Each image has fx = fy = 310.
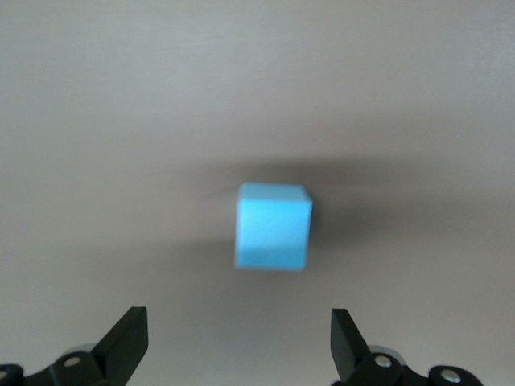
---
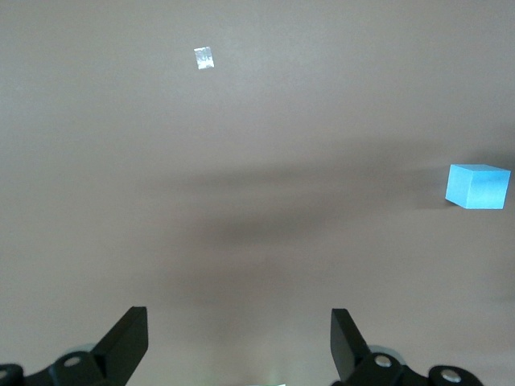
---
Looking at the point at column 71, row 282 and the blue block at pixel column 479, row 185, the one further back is the point at column 71, row 282.
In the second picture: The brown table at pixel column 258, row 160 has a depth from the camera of 20.6 in.
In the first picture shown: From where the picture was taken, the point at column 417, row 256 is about 12.7 in away.
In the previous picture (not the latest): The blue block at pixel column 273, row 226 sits 8.8 in from the camera.
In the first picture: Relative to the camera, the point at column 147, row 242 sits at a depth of 12.7 in.
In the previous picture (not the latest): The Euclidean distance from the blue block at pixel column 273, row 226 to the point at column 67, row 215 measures 8.8 in.
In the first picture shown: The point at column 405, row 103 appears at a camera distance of 11.0 in.
